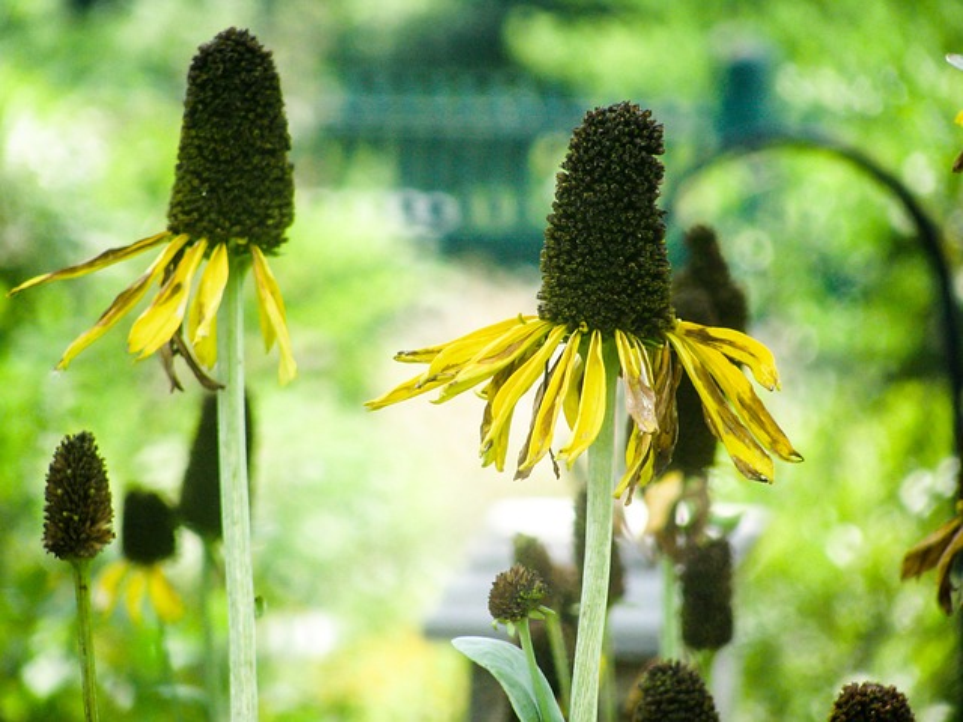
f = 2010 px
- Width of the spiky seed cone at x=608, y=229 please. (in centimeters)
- approx. 2.5 centimeters
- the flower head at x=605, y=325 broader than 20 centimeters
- no
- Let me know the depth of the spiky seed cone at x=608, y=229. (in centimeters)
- approx. 44.3 centimeters
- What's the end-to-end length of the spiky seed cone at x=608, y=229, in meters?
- approx. 0.050 meters
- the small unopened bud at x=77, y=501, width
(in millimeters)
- approx. 14 millimeters
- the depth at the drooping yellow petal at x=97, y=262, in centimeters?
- approx. 45.3 centimeters
